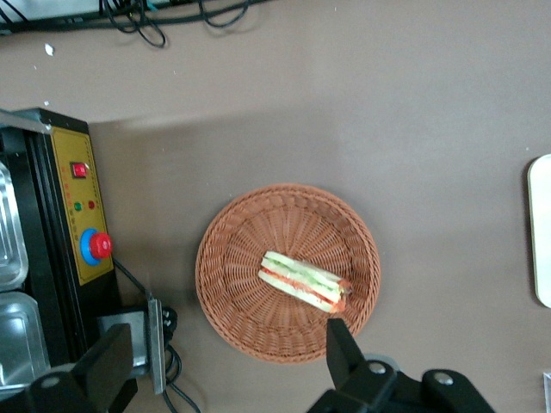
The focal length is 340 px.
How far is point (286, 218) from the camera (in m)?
0.556
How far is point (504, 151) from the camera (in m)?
0.556
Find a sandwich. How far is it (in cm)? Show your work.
Position in the image: (302, 281)
Edge pixels: (296, 298), (312, 265)
Size in pixels = √((312 − 296)² + (298 − 265)²) = 37 px
Real size ≈ 5.8 cm
Distance = focal length × real size / size in pixels = 340 × 5.8 / 37 = 53.3 cm
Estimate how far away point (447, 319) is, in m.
0.585
